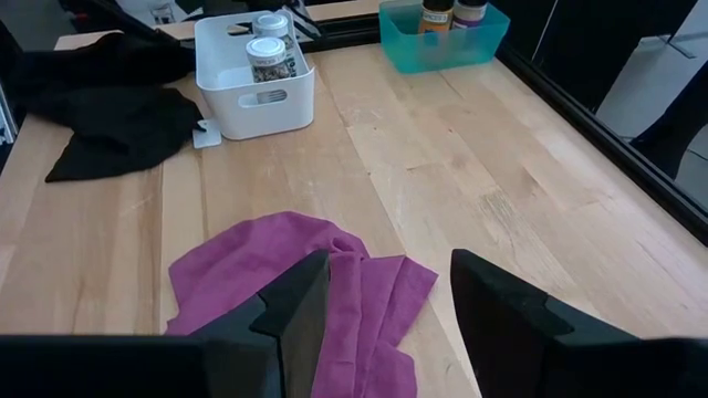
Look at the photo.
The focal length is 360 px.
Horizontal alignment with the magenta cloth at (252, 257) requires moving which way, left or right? Left, I think.
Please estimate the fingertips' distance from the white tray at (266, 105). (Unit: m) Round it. The gap is 0.38 m.
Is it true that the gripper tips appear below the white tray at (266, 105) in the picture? Yes.
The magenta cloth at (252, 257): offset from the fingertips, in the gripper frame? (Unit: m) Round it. You'd move 0.11 m left, 0.11 m down and 0.19 m forward.
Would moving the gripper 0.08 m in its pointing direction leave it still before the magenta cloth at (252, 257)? Yes.
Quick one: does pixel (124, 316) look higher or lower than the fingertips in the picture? Pixel (124, 316) is lower in the picture.
